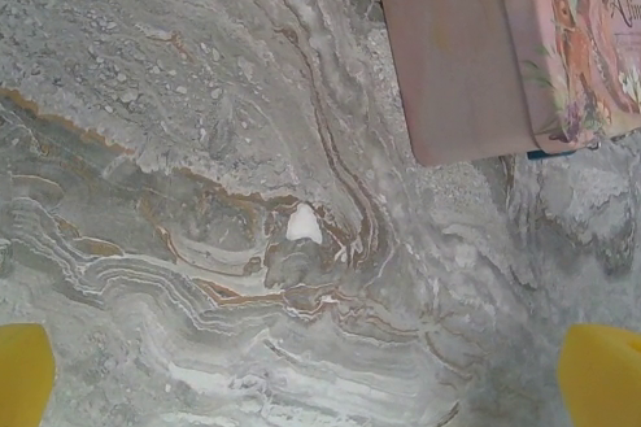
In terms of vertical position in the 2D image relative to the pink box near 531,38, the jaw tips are further down.
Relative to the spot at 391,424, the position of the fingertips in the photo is higher.
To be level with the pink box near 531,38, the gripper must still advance 16.8 centimetres.
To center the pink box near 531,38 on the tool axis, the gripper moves 10.5 centimetres right and 2.2 centimetres up.
